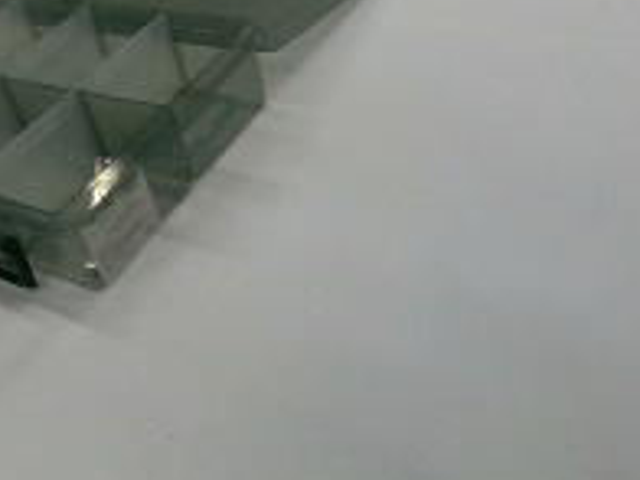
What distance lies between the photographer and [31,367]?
0.23 m

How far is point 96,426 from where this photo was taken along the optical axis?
21.5 centimetres

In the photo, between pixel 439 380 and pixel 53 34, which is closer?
pixel 439 380

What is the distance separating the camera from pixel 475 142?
285mm

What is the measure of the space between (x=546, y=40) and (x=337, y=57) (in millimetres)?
96

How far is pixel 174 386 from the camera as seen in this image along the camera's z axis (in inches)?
8.72

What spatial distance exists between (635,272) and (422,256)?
65 mm

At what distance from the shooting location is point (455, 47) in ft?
1.10

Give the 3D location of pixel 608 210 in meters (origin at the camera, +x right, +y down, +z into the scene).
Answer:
(0.097, -0.010, 0.249)

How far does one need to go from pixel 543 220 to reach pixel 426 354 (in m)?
0.07

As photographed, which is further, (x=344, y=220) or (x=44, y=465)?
(x=344, y=220)

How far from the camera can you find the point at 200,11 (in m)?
0.40

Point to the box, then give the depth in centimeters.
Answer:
(47, 102), 29.3 centimeters

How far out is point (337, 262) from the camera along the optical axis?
9.83 inches

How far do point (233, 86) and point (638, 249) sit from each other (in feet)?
0.54

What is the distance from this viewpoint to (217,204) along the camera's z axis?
0.28 metres

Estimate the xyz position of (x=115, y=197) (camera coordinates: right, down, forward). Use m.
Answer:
(-0.071, -0.015, 0.242)

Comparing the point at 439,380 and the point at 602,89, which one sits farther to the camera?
the point at 602,89
